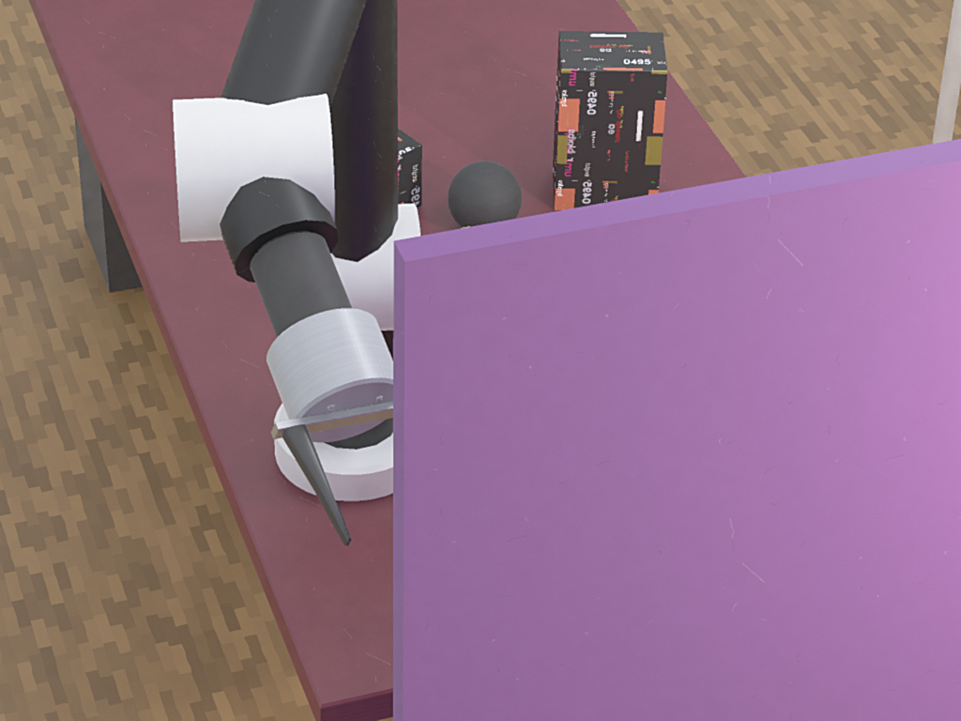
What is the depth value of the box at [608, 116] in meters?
2.3 m.
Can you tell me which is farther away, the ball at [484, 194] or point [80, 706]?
Point [80, 706].
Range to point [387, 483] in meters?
2.1 m.
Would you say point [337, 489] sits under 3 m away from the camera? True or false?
True.
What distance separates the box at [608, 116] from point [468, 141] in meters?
0.2 m.
